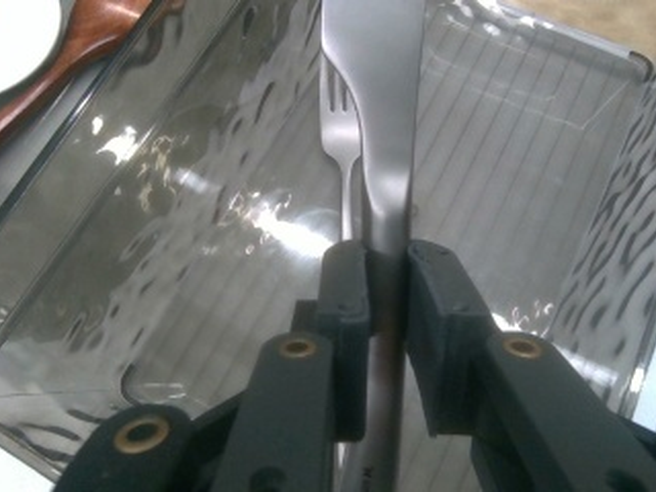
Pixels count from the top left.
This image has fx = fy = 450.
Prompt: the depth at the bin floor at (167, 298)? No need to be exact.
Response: Maybe 8 inches.

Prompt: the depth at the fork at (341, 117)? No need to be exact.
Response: Maybe 8 inches.

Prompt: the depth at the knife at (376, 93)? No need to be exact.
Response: Maybe 3 inches.

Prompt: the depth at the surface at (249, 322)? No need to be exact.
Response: Maybe 8 inches.

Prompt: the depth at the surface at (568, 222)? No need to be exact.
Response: Maybe 8 inches.

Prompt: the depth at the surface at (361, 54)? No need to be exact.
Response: Maybe 3 inches.

